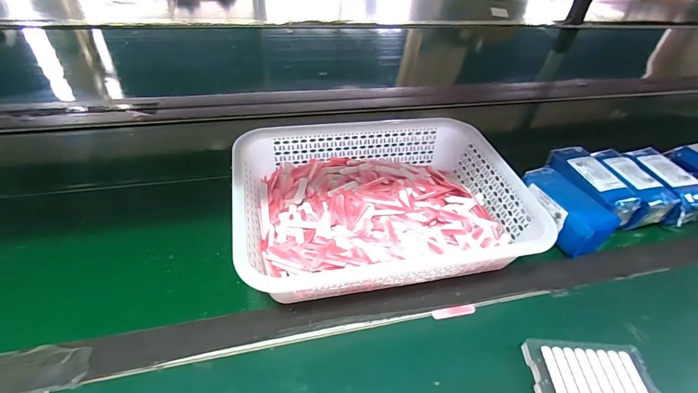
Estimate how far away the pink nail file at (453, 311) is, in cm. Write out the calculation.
Endpoints: (431, 315), (475, 308)
Actual size ~ 5.1 cm
Apparent size = sqrt((475 - 431)**2 + (315 - 308)**2) = 45 px
Focal length ~ 360 px
Distance = focal length * actual size / apparent size = 360 * 5.1 / 45 = 40.8 cm
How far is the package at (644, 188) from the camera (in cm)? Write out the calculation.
Endpoints: (611, 148), (645, 225)
Actual size ~ 12.9 cm
Apparent size = sqrt((645 - 611)**2 + (225 - 148)**2) = 84 px
Distance = focal length * actual size / apparent size = 360 * 12.9 / 84 = 55.3 cm
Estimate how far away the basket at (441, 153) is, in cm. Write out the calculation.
Endpoints: (232, 247), (556, 224)
Actual size ~ 43.2 cm
Apparent size = sqrt((556 - 232)**2 + (247 - 224)**2) = 325 px
Distance = focal length * actual size / apparent size = 360 * 43.2 / 325 = 47.9 cm
